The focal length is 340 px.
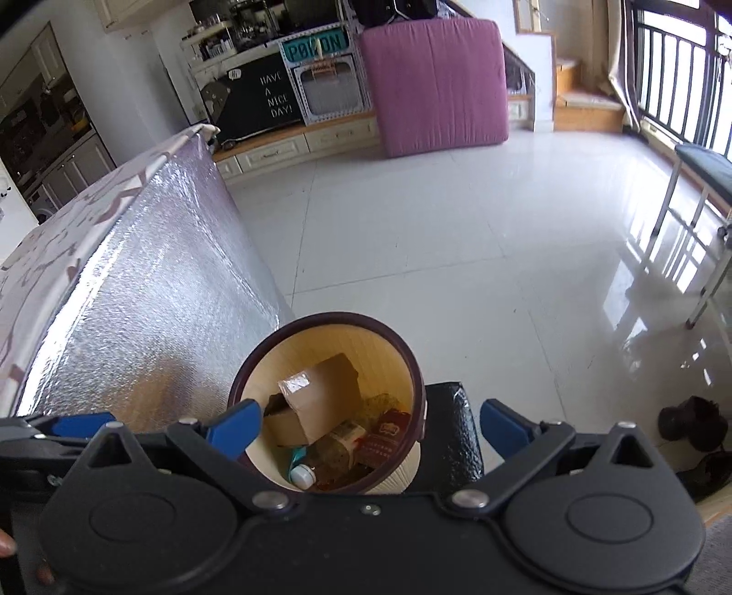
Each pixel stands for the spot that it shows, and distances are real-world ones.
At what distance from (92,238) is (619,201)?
1.822 metres

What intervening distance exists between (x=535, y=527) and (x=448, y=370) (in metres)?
0.916

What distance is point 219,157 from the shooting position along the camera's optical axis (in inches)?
73.97

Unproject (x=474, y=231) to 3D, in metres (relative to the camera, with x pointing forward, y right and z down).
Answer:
(1.269, 0.391, -0.336)

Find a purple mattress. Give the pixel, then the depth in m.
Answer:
(433, 83), 1.415 m

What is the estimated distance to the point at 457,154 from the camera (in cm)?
168.2

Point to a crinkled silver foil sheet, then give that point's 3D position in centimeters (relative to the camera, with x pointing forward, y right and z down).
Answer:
(150, 311), at (34.9, -27.1, -0.7)

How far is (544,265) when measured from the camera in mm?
1096

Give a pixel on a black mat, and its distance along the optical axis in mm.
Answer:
(453, 440), 576 mm

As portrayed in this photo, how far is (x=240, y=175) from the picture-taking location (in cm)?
198.4

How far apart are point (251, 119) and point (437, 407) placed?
2.016 meters

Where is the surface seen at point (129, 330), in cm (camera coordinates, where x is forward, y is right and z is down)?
(31.0, -27.4, 1.4)

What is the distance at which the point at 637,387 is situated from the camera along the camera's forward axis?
0.755 meters

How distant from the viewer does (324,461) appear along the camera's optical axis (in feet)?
1.438

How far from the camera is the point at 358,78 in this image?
155.2cm

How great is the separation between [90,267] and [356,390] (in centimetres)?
39.0

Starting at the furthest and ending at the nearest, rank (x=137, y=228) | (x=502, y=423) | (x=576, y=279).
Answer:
(x=576, y=279), (x=137, y=228), (x=502, y=423)

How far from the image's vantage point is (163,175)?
1.262ft

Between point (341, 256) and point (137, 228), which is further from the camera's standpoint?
point (341, 256)

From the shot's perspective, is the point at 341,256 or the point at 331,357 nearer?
the point at 331,357
